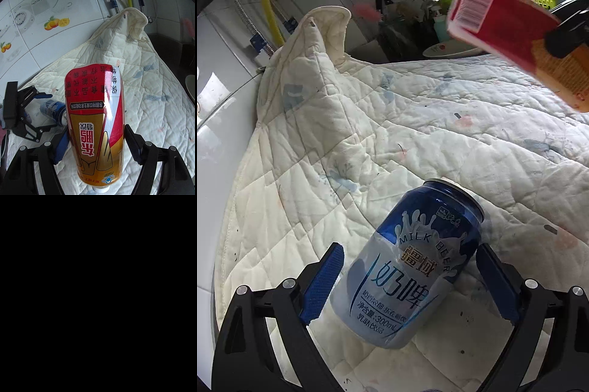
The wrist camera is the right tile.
- please estimate depth for pixel (392, 166)
Measure in cm. Roughly is fine.
- 23cm
- the blue can at (408, 271) further from lens than pixel (321, 229)
- No
- Work out how far pixel (526, 292) is from pixel (401, 318). Measure in cm. Roughly is fine.
- 6cm
- What is the Euclidean distance between pixel (392, 166) and the blue can at (408, 271) (cm)? Roughly is fine.
- 16cm
